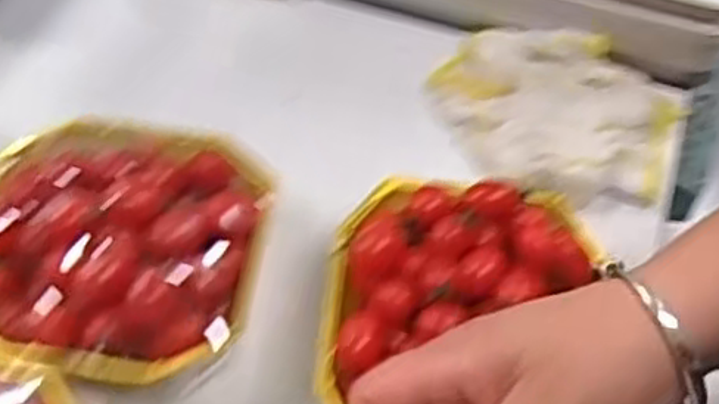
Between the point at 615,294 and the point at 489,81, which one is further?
the point at 489,81

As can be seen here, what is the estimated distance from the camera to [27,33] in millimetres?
635

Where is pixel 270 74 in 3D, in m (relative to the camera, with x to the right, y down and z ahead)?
(-0.062, -0.089, 0.661)

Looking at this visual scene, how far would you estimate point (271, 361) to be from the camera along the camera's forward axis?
1.733ft

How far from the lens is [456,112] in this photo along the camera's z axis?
23.36 inches

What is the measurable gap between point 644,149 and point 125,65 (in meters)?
0.35

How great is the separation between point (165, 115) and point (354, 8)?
0.15 metres

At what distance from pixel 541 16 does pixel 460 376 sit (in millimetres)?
337

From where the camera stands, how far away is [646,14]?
0.56 m

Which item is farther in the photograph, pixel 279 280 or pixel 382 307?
pixel 279 280

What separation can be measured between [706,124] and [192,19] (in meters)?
0.39

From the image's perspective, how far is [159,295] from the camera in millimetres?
468

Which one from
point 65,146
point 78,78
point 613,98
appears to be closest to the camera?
point 65,146

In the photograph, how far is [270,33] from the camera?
652 millimetres

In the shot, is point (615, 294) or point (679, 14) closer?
point (615, 294)

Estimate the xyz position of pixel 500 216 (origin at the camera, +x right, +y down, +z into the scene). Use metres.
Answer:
(0.073, 0.007, 0.499)

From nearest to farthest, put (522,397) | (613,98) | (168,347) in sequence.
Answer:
(522,397) < (168,347) < (613,98)

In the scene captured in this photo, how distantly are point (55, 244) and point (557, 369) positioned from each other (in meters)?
0.28

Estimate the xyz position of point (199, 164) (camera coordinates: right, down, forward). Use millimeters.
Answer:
(-87, -21, 520)

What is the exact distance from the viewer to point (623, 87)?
58.9 cm

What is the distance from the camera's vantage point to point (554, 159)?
560 millimetres

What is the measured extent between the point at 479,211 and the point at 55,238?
8.50 inches

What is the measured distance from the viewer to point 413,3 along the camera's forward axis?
0.63 metres
